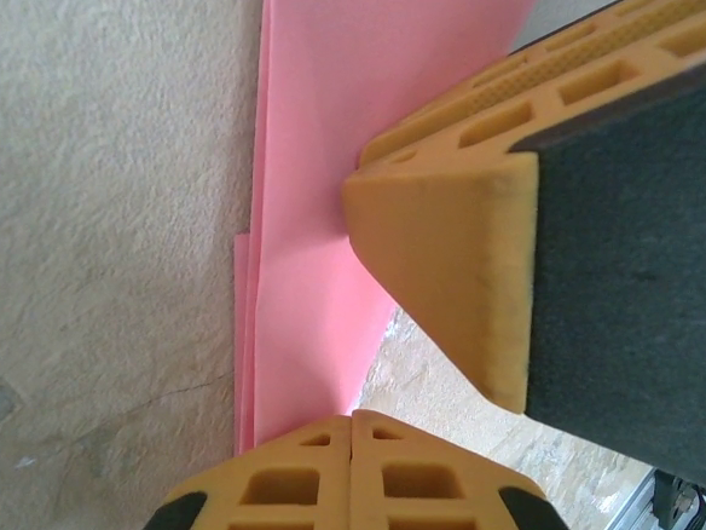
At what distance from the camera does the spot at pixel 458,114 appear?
7.7 cm
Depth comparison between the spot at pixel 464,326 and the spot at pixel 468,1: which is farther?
the spot at pixel 468,1
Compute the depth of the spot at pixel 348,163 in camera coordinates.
8.3 cm
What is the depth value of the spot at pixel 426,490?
7.3 cm
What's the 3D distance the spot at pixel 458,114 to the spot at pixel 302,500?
6.6 cm
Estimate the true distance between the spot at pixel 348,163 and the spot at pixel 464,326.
3.7 cm
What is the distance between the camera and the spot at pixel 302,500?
7.3 cm
